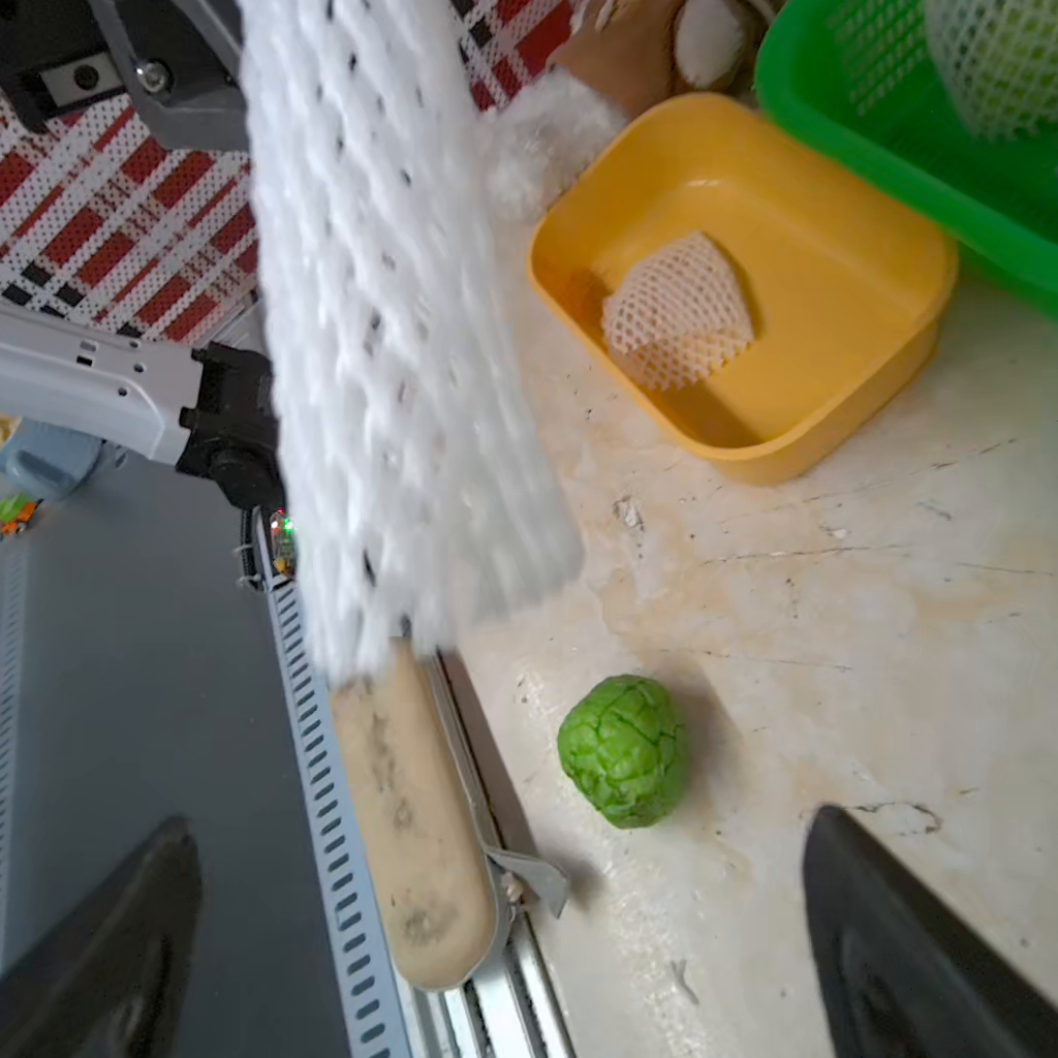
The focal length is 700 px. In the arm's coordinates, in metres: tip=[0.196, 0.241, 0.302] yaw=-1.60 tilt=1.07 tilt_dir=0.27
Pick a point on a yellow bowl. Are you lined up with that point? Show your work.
Yellow bowl: pixel (841, 261)
Spot straight below the gripper: (796, 900)
Offset right in the picture ≈ 0.093 m
Offset up in the picture ≈ 0.312 m
Picture right, in the arm's axes = (cos(yaw), sin(yaw)) = (cos(-1.60), sin(-1.60)) = (-0.029, -1.000)
Picture up, in the arm's axes = (-sin(yaw), cos(yaw)) = (1.000, -0.029)
Move = offset right × picture right + offset up × picture up = 0.093 × (-0.029, -1.000) + 0.312 × (1.000, -0.029) = (0.309, -0.102) m
Target = tip + move = (0.196, 0.241) + (0.309, -0.102) = (0.505, 0.139) m
Length of the move = √(0.309² + (-0.102)²) = 0.325 m
Lined up (within 0.02 m)? 0.325 ≥ 0.02, so no
